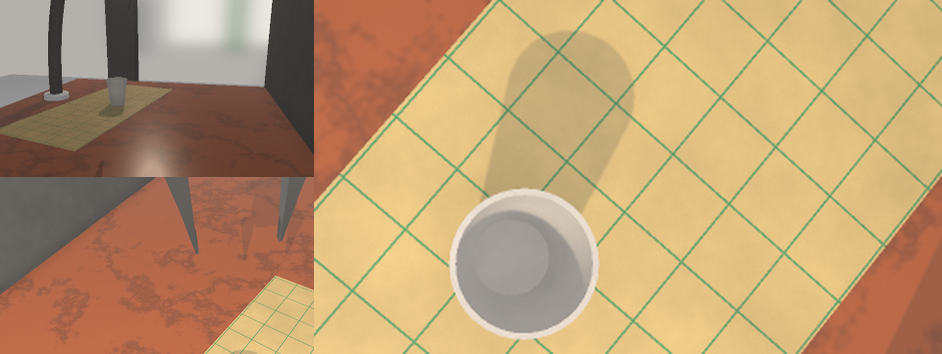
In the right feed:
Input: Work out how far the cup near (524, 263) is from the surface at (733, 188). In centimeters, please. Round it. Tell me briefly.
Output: The distance of the cup near (524, 263) from the surface at (733, 188) is about 14 cm.
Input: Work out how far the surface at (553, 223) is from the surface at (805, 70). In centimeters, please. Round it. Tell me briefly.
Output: The distance of the surface at (553, 223) from the surface at (805, 70) is about 20 cm.
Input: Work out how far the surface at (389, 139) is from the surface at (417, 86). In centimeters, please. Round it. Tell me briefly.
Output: The distance of the surface at (389, 139) from the surface at (417, 86) is about 3 cm.
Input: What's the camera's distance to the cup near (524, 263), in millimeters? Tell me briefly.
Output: The camera sees the cup near (524, 263) at a depth of 451 mm.
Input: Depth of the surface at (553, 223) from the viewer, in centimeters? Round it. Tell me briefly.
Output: The range from the camera to the surface at (553, 223) is 41 cm.
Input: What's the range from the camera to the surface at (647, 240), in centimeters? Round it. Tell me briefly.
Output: Relative to the camera, the surface at (647, 240) sits at a depth of 47 cm.
